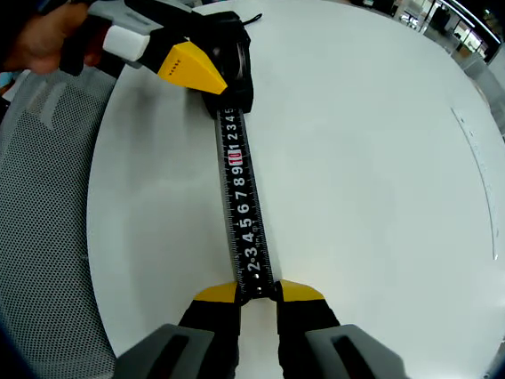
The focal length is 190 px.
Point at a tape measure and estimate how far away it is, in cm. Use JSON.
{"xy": [244, 220], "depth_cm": 12.3}
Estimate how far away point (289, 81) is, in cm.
17.6
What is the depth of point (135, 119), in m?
0.169
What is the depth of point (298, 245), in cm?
13.3
